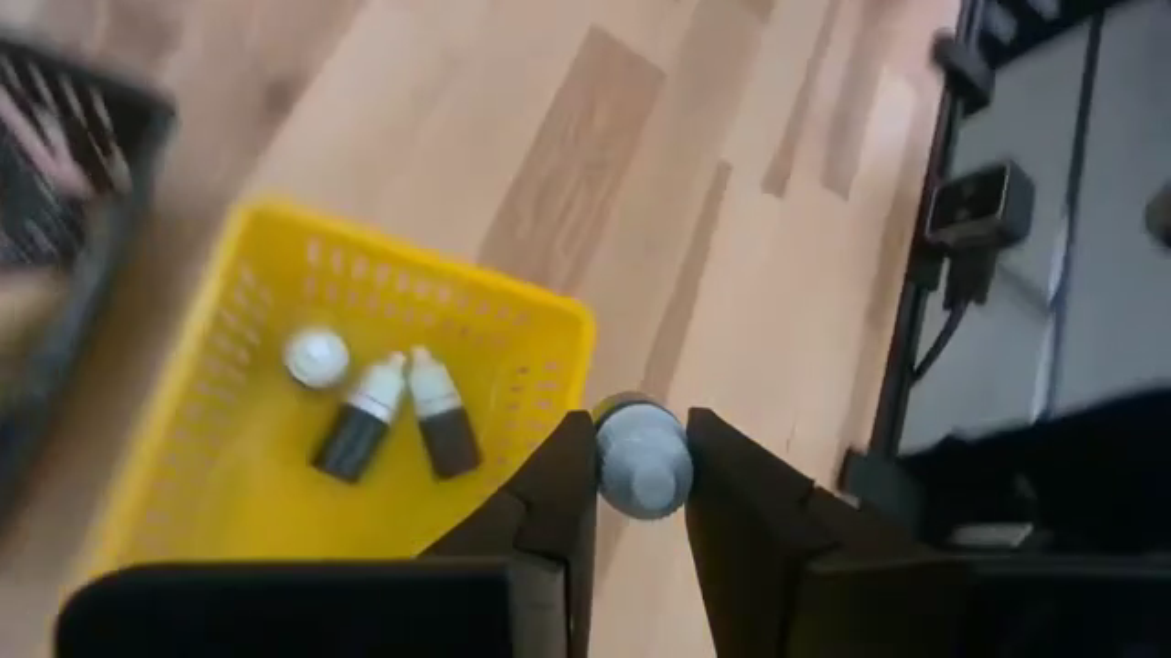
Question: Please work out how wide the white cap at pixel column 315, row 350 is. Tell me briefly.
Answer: The white cap at pixel column 315, row 350: about 2.2 centimetres.

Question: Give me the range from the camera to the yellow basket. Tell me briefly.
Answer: Estimated at 19.7 centimetres.

